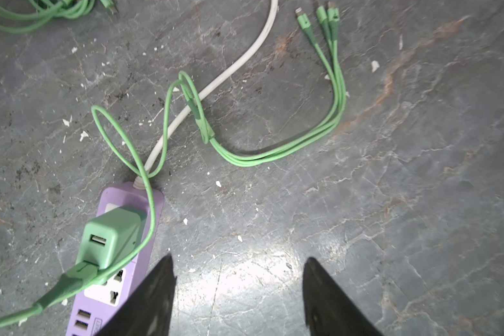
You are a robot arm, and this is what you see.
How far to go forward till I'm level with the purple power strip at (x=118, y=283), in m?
0.062
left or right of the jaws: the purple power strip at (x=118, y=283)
left
